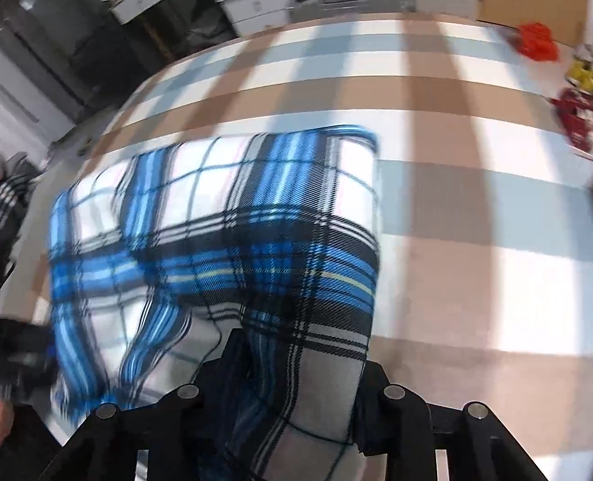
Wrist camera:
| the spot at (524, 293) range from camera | 0.13 metres |
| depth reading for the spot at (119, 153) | 0.38 metres |
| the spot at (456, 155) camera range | 0.20 metres |
